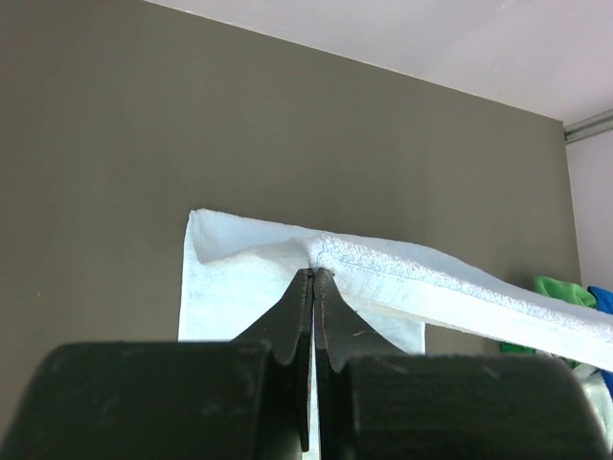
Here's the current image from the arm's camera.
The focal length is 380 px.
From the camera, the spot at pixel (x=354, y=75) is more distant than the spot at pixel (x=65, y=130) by 0.163 metres.
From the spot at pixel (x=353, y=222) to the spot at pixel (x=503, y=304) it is 0.318 metres.
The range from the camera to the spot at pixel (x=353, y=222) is 0.504 metres.
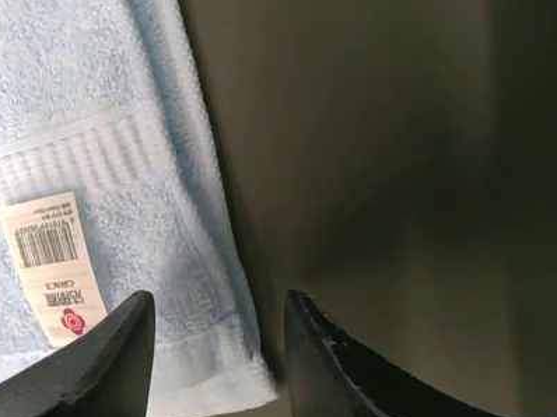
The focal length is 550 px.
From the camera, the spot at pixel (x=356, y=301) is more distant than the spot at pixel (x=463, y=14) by 0.023 metres.
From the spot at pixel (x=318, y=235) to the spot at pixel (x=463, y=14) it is 0.064 metres.
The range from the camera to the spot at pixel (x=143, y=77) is 0.153 metres.
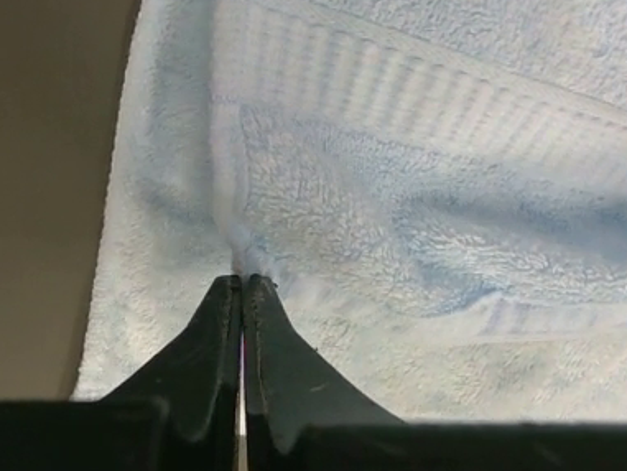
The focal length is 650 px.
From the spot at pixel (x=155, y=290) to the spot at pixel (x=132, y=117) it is 0.047 metres.
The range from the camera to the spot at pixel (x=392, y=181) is 0.166 metres.
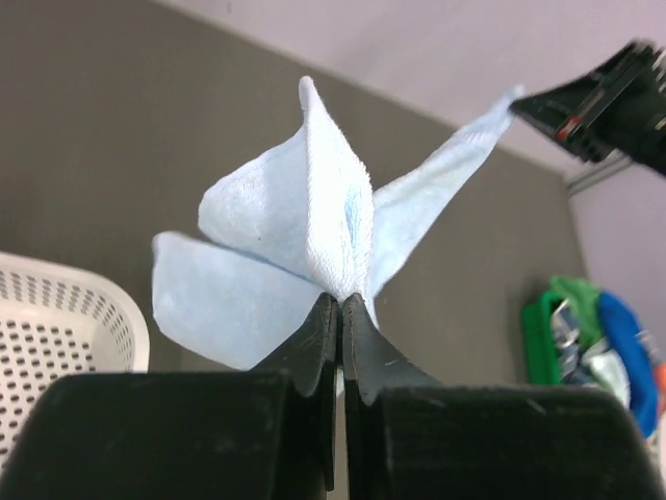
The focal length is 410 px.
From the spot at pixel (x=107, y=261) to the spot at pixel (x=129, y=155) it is 0.140 metres.
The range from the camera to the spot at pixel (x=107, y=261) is 0.442 metres.
